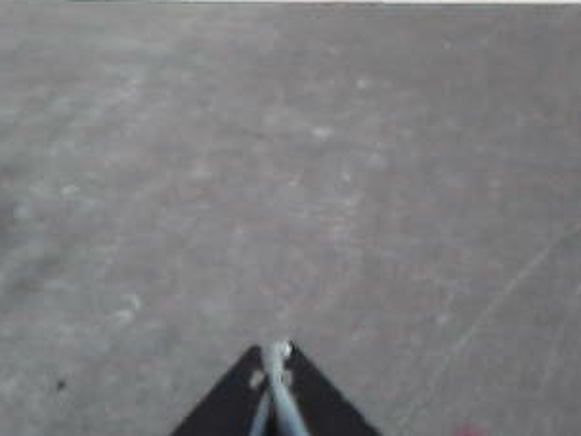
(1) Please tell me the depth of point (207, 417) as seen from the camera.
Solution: about 101 millimeters
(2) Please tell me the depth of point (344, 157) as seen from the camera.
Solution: about 506 millimeters
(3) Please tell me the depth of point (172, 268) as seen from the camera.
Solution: about 413 millimeters
